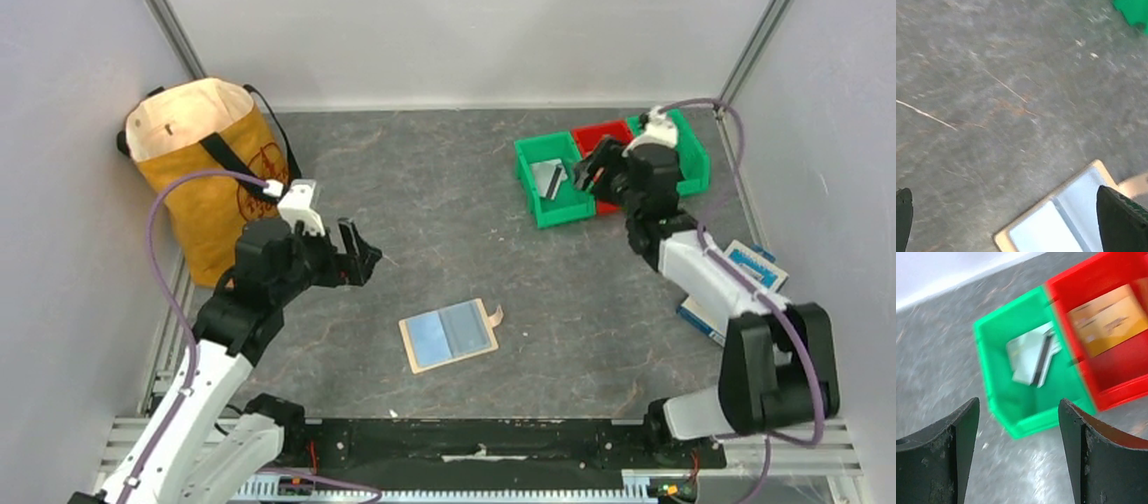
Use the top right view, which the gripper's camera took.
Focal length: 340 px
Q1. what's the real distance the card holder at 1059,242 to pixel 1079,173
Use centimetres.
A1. ~8.2cm

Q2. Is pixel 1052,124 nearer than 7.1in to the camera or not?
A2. no

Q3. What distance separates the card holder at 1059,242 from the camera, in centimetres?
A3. ~35.3cm

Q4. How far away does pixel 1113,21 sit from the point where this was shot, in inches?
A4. ~18.8in

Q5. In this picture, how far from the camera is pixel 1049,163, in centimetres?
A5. ~38.2cm

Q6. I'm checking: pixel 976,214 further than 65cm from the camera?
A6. no

